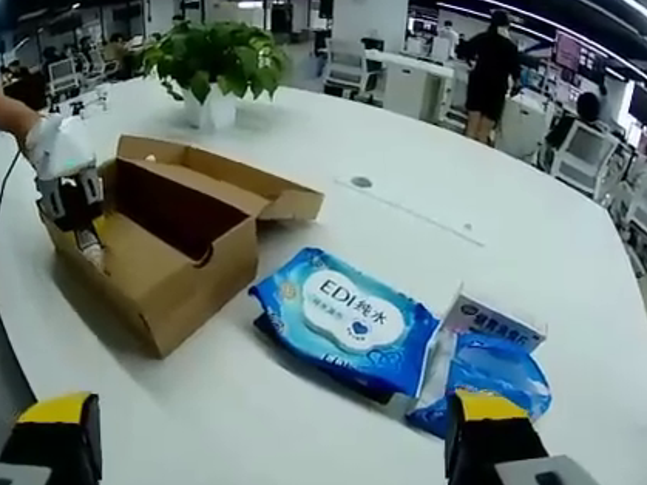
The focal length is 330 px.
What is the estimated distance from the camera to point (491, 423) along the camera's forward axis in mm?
82

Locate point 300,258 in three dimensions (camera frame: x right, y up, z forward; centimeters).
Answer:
(-2.5, -1.8, 35.7)

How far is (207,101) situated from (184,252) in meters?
0.502

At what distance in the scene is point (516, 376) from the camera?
0.239m

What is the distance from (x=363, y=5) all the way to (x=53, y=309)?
5.877 metres

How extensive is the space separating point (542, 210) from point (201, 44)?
862 mm

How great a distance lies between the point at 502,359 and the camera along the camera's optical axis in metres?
0.256

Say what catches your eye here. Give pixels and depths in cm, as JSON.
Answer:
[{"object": "smaller blue packet", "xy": [490, 382], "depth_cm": 23.8}, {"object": "blue wet wipes pack", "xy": [351, 326], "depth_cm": 30.0}, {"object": "white table", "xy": [286, 478], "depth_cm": 21.1}]

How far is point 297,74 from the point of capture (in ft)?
14.837

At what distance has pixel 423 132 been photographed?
93.0 cm

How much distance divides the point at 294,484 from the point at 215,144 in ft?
2.251

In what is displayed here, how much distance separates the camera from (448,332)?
300 mm

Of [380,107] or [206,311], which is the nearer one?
[206,311]

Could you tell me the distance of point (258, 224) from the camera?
46.7 centimetres

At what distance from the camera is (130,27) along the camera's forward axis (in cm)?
444.9

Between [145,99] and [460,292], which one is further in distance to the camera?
[145,99]

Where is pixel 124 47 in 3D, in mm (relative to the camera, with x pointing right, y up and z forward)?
(-3440, 3678, 4325)

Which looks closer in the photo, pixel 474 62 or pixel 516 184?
pixel 516 184
